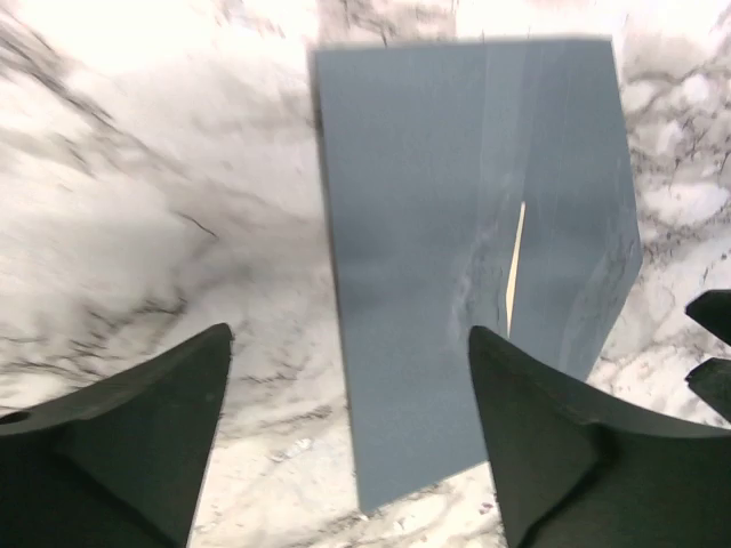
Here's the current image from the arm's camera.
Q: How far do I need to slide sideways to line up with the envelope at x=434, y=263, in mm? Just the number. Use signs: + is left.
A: -35
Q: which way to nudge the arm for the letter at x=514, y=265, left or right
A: right
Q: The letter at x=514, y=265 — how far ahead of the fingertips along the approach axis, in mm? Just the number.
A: 62
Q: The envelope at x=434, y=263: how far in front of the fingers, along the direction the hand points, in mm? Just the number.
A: 49
